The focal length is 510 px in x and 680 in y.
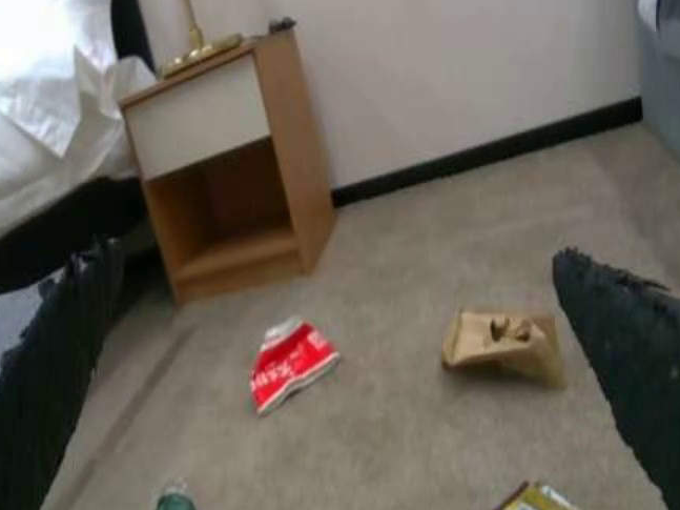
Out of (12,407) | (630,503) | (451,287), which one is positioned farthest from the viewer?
(451,287)

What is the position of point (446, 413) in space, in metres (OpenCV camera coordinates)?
(0.147, 0.167, 0.729)

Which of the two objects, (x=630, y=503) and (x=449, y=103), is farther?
(x=449, y=103)

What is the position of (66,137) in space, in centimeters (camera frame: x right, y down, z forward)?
(-57.7, -18.7, 102.1)

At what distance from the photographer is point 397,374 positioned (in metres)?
0.838

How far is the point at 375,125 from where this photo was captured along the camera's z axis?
5.017 ft

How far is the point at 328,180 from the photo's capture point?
1.523 m

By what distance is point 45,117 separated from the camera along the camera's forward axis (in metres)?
0.999

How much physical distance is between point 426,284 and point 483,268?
0.371 feet

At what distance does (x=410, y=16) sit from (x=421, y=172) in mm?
333

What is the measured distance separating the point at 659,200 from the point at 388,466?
0.708m

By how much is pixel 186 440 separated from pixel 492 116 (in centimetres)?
105.3

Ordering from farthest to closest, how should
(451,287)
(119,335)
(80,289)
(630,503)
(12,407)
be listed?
(119,335)
(451,287)
(630,503)
(80,289)
(12,407)

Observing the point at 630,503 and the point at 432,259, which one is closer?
the point at 630,503

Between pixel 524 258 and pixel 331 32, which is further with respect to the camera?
pixel 331 32

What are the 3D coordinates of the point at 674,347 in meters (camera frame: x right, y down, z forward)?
(0.056, 0.012, 0.090)

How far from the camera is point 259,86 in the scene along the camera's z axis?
3.819 feet

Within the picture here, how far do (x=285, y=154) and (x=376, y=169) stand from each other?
1.307 feet

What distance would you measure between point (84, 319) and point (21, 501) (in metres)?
0.029

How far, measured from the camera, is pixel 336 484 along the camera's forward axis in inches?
26.89

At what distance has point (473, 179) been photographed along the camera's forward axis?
1.444 meters

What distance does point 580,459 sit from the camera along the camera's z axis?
605mm

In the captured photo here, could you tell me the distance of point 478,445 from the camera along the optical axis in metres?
0.666
